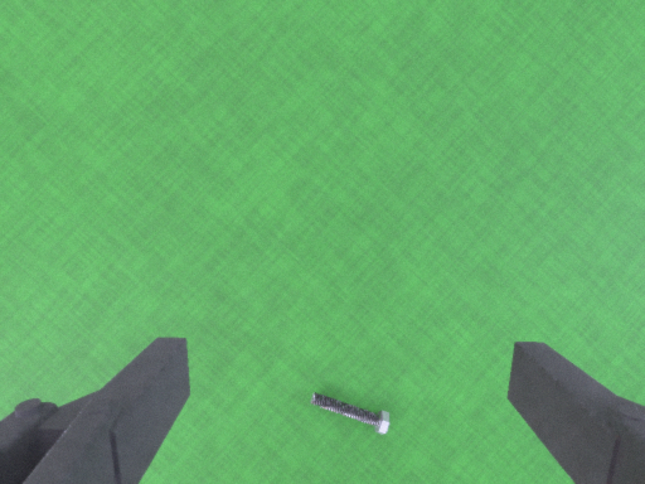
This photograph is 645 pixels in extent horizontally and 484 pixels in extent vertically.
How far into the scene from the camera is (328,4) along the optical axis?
181 millimetres

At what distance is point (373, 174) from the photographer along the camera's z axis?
0.18 metres

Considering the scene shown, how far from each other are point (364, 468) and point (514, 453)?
0.250ft

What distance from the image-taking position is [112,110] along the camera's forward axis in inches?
6.88

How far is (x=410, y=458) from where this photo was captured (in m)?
0.18

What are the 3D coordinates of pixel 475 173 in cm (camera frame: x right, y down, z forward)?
(7.7, -3.5, 18.4)

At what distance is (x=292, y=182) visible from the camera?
7.06 inches

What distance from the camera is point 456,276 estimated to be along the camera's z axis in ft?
0.60

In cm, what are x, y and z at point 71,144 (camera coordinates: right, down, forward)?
(-11.9, -4.6, 17.4)

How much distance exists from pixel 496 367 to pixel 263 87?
0.18 meters

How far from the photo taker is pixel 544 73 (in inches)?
7.36

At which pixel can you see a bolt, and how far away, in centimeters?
[353,412], 17.3 centimeters

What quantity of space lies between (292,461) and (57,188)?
17.3 centimetres

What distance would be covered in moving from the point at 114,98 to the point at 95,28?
0.04 meters

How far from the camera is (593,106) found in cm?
18.8
